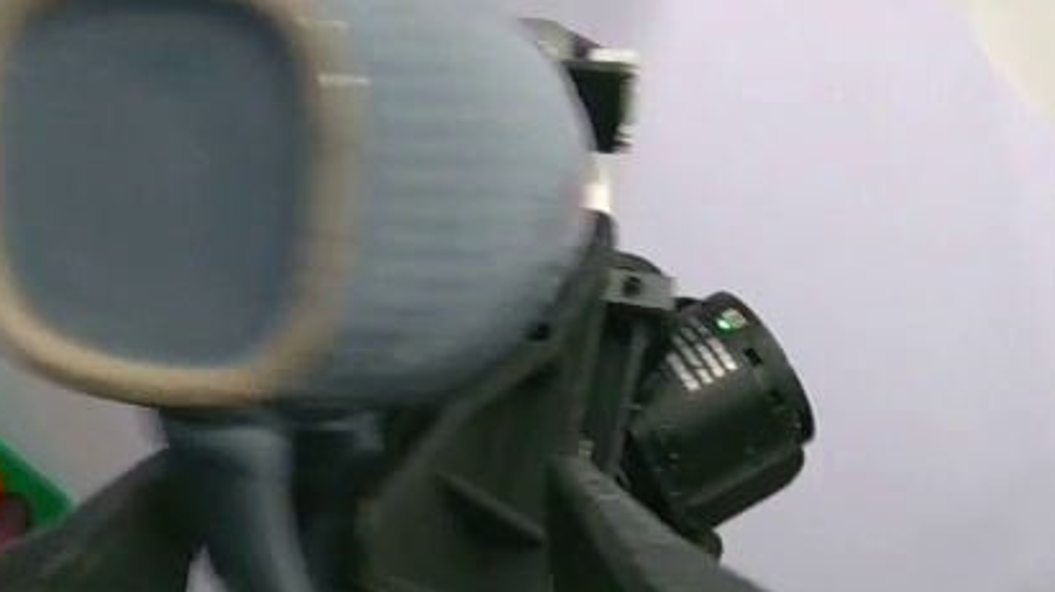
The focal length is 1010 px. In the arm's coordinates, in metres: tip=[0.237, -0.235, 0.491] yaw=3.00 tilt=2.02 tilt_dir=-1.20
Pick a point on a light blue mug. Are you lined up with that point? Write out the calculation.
Light blue mug: pixel (265, 170)
Where the gripper would land if lowered vertically: (371, 474)
Offset right in the picture ≈ -0.037 m
Offset up in the picture ≈ -0.050 m (as if seen from straight overhead; perspective puts the point's pixel above the landing spot)
Picture right, in the arm's axes = (cos(yaw), sin(yaw)) = (cos(3.00), sin(3.00)) = (-0.990, 0.141)
Picture up, in the arm's axes = (-sin(yaw), cos(yaw)) = (-0.141, -0.990)
Move = offset right × picture right + offset up × picture up = -0.037 × (-0.990, 0.141) + (-0.050) × (-0.141, -0.990) = (0.044, 0.044) m
Target = tip + move = (0.237, -0.235) + (0.044, 0.044) = (0.281, -0.191) m
Length of the move = √(0.044² + 0.044²) = 0.062 m
Lined up (within 0.02 m)? 0.062 ≥ 0.02, so no
